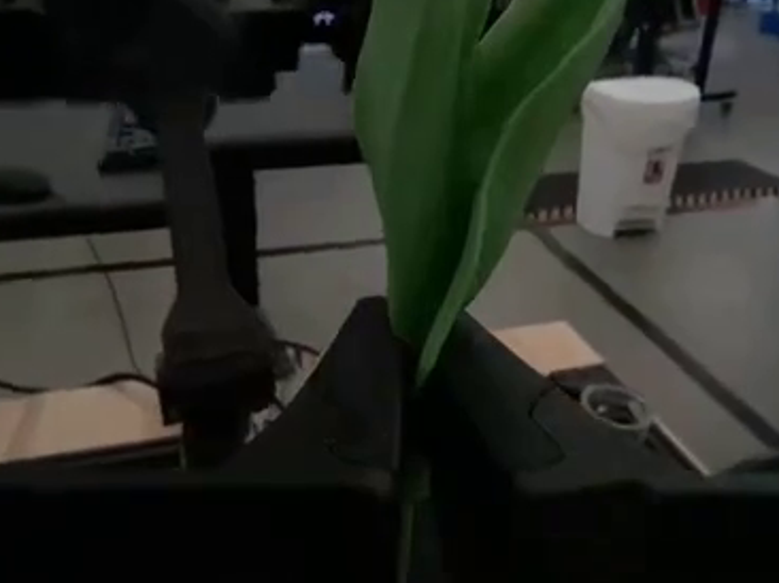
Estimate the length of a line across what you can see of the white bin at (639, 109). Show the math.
Real size ≈ 36.5 cm
Edges: (581, 154), (677, 158)
Apparent size = sqrt((677 - 581)^2 + (158 - 154)^2) = 96 px
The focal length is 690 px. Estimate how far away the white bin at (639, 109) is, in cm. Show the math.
Depth = focal length * real size / apparent size = 690 * 36.5 / 96 = 262.3 cm
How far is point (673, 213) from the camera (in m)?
3.12
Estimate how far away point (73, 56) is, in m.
0.19
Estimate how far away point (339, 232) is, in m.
2.93
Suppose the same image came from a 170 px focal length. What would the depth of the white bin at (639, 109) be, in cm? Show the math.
Depth = focal length * real size / apparent size = 170 * 36.5 / 96 = 64.6 cm
